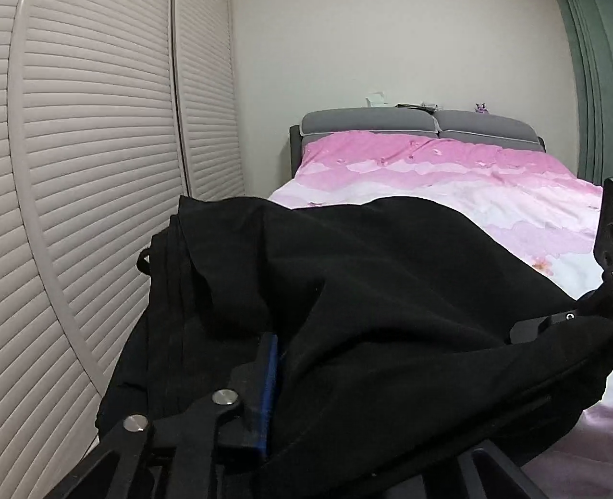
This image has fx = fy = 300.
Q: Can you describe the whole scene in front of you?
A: I'm in a bedroom, with a large piece of black fabric, perhaps a garment, filling the foreground close to my gripper. Behind it is a bed with pink and white bedding, with white slatted doors along the left and a green curtain at the far right.
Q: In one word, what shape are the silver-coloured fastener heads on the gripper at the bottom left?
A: Round
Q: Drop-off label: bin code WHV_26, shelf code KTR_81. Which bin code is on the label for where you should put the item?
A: The bin code is WHV_26.
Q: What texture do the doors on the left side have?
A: They are covered in horizontal slats, like louvres.
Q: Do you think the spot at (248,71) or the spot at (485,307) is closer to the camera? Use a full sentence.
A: Out of the spot at (248,71) and the spot at (485,307), closest to the camera is the spot at (485,307).
